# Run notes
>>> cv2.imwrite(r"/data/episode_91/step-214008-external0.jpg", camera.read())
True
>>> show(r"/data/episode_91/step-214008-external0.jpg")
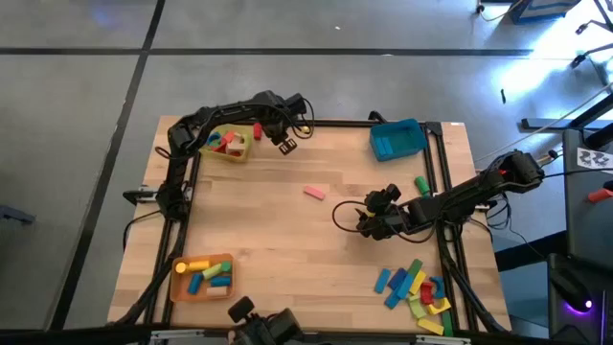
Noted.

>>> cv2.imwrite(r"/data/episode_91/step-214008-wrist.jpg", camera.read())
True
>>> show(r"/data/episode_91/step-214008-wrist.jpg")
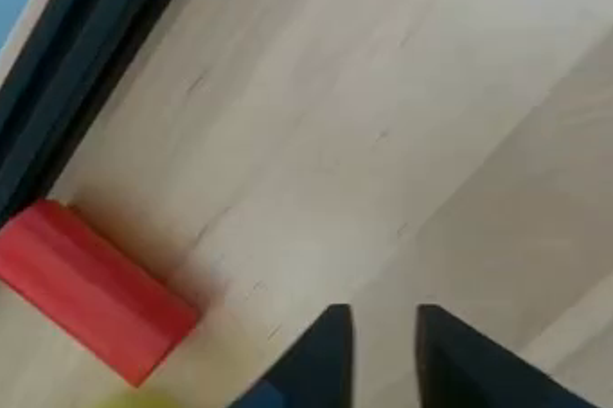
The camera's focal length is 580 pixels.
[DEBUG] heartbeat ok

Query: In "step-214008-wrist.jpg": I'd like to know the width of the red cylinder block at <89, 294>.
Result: 3.1 centimetres
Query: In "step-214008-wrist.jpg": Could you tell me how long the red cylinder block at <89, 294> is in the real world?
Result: 6.3 centimetres
